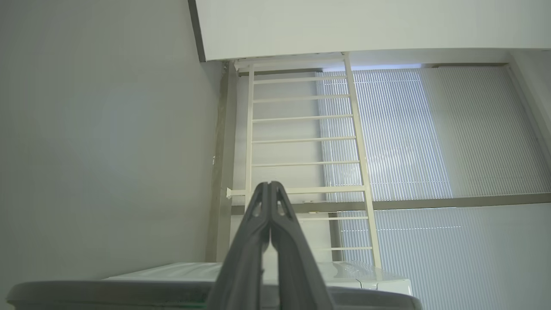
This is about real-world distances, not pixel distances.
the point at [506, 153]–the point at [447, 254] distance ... 0.8 meters
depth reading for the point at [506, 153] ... 1.2 meters
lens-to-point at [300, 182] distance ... 1.3 meters
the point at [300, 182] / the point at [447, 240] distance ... 0.9 meters
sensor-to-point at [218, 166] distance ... 1.3 meters
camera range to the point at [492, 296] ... 1.1 meters
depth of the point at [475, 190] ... 1.2 meters
